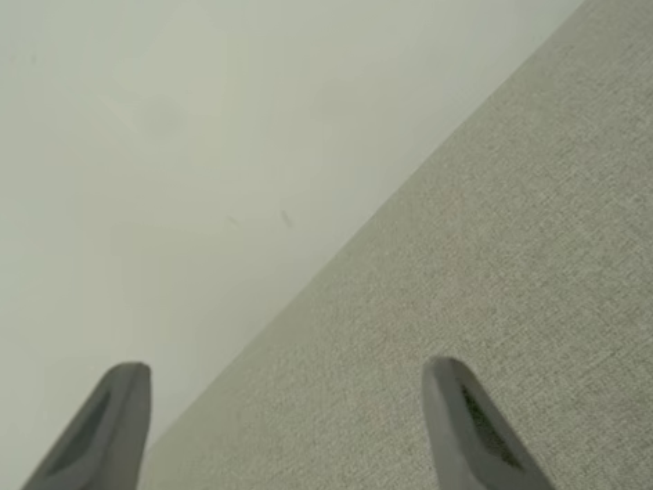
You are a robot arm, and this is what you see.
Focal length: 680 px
Which is the closer of the two, pixel (621,289) or pixel (4,136)?
A: pixel (4,136)
B: pixel (621,289)
B: pixel (621,289)
Estimate depth: pixel (471,172).
A: 615mm
B: 381mm
C: 237mm
D: 990mm
B: 381mm
What's the depth of pixel (531,371) in this frame?
A: 238mm
B: 623mm
C: 385mm
A: 238mm
How distant is pixel (630,123) from pixel (531,371)?
A: 62mm
B: 118mm
B: 118mm
